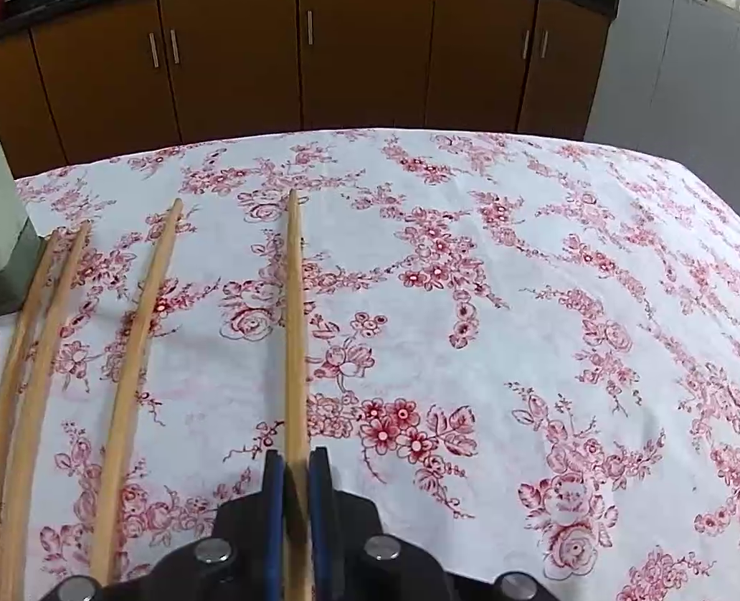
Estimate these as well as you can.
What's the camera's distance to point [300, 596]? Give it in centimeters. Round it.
10
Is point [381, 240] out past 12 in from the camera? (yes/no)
no
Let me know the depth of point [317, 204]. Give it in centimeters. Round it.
24
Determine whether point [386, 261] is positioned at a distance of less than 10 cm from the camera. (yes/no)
no
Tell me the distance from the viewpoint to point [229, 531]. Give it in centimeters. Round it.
8
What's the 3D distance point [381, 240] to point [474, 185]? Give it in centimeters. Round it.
10
